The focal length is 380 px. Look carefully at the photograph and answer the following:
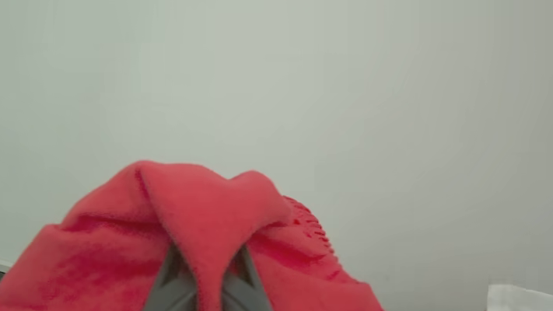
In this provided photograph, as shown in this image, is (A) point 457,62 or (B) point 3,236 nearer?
(A) point 457,62

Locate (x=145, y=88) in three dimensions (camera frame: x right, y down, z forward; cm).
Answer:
(-23.1, -12.0, 65.9)

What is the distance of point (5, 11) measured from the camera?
0.643 meters

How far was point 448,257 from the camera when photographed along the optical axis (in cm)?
69.4

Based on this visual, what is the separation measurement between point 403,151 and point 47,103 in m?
0.645

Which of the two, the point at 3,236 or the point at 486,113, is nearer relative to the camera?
the point at 486,113

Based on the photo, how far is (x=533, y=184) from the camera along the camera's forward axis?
64.8 centimetres

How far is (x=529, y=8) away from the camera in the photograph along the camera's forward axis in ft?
1.925

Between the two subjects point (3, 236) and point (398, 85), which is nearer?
point (398, 85)

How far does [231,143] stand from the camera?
67.2 cm

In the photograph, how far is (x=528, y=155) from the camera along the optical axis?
0.638m

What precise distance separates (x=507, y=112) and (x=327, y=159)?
26.7 cm

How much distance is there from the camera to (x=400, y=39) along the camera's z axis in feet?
2.001

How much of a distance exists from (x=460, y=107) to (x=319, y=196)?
0.251 meters

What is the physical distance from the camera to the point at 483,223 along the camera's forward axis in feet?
2.205

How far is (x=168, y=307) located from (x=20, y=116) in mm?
796

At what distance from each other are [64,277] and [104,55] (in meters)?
0.647

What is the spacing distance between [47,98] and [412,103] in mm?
640

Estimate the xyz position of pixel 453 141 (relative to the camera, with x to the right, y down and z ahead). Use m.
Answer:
(0.270, -0.019, 0.642)

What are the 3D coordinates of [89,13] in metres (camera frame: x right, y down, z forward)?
(-0.320, -0.244, 0.635)

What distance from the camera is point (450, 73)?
0.616 meters
